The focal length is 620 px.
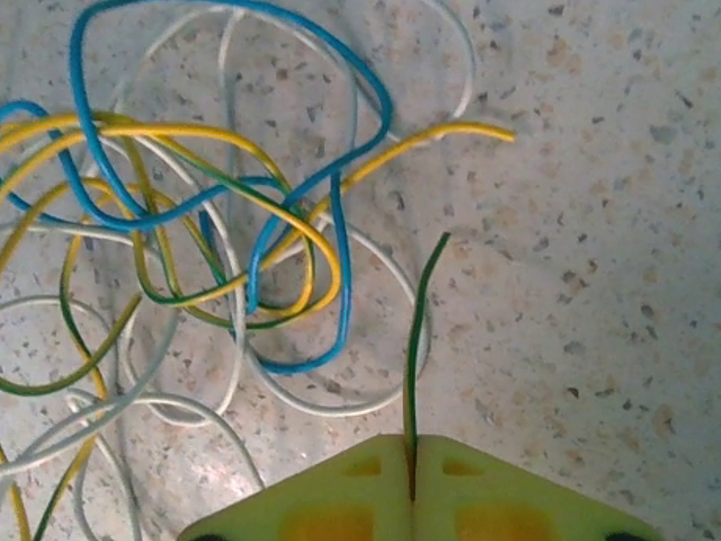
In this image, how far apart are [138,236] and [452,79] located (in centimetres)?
8.0

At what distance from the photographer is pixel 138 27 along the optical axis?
15.8cm

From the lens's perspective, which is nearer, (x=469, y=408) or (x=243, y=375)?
(x=469, y=408)

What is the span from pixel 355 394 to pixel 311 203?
0.04 metres

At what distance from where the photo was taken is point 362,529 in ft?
0.24

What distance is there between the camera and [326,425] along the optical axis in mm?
134

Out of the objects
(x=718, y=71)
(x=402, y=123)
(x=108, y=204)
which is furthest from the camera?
(x=108, y=204)

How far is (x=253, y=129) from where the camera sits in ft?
0.47

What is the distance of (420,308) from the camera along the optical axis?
4.79 inches

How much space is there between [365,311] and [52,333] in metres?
0.09

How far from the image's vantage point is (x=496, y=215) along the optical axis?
0.12 meters

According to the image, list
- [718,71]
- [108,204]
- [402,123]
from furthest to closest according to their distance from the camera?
1. [108,204]
2. [402,123]
3. [718,71]

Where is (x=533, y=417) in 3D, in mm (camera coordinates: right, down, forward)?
(33, 28, 117)

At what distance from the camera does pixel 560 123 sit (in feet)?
0.38

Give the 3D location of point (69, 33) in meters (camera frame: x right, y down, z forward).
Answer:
(-0.078, -0.064, 0.167)

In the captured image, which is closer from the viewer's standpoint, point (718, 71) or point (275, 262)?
point (718, 71)

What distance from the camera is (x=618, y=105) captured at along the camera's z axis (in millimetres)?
112

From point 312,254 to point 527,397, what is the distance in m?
0.05

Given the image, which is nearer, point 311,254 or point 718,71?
point 718,71

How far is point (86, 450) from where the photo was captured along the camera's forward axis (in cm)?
15.8

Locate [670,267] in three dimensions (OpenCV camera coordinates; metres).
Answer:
(0.056, -0.001, 0.108)

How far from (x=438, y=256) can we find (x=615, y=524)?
6.8 cm

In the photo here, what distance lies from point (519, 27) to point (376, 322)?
6.7cm
